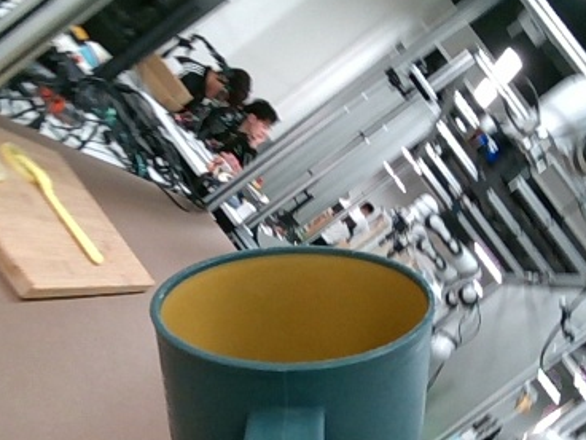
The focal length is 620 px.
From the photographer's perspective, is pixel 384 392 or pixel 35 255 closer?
pixel 384 392

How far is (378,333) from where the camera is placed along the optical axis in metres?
0.192

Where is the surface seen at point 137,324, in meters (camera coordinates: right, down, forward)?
(-0.188, 0.127, 0.752)

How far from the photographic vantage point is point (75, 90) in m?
1.209

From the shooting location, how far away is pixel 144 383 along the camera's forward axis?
649 mm

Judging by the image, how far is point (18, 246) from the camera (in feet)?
1.945

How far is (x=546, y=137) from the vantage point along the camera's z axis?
42.45 inches

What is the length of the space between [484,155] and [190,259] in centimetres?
60.7

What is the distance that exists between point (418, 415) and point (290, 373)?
44 mm

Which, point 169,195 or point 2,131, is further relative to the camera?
point 169,195

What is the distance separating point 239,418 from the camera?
0.137 meters

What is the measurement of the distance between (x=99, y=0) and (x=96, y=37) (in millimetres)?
698

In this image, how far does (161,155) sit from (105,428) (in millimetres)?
1210

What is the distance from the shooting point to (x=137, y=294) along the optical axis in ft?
2.739

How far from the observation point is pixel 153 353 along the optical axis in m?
0.732

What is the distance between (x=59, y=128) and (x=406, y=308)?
3.286 feet

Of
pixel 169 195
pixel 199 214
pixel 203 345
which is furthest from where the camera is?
pixel 199 214

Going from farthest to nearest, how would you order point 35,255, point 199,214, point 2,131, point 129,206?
point 199,214
point 129,206
point 2,131
point 35,255

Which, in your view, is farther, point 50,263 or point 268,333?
point 50,263

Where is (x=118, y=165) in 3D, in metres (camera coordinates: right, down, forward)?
(-0.361, -0.112, 1.319)

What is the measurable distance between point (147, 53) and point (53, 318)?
0.949m

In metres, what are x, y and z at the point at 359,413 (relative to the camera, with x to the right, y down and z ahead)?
(0.015, 0.044, 0.138)

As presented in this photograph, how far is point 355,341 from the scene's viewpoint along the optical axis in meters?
0.197
